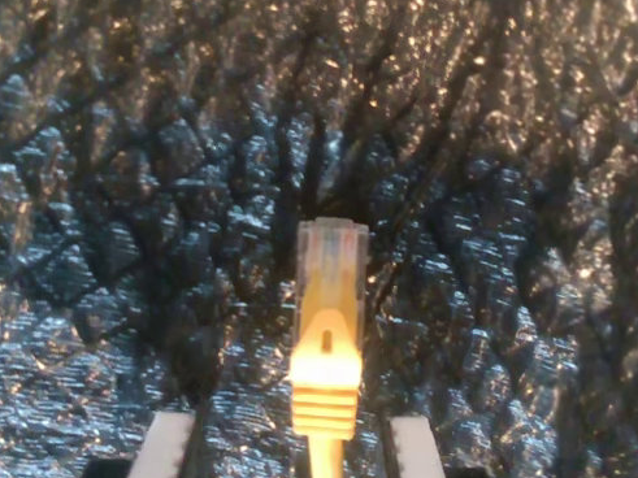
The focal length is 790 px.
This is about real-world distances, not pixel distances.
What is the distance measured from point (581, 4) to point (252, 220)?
2.58 inches

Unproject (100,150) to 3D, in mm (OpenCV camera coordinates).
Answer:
(-36, -15, 130)

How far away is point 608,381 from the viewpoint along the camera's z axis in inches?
6.07

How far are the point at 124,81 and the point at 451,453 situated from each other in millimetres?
92

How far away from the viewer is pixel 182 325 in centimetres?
14.1

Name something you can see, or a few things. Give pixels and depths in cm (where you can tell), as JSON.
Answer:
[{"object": "black bubble-textured mat", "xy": [26, 213], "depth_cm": 13.1}, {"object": "thin yellow-orange cable", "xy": [324, 382]}]

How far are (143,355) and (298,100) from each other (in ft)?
0.174

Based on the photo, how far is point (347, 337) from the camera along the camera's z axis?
0.133 meters

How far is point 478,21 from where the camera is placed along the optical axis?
0.437 ft

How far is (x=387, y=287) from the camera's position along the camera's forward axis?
0.143m

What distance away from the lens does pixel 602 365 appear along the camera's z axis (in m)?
0.153

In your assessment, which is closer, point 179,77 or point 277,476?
point 179,77

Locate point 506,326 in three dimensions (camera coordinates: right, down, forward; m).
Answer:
(0.035, 0.016, 0.148)

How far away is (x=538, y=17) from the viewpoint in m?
0.135

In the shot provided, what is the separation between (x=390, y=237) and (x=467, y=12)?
3.9cm

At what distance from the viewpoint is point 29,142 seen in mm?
128
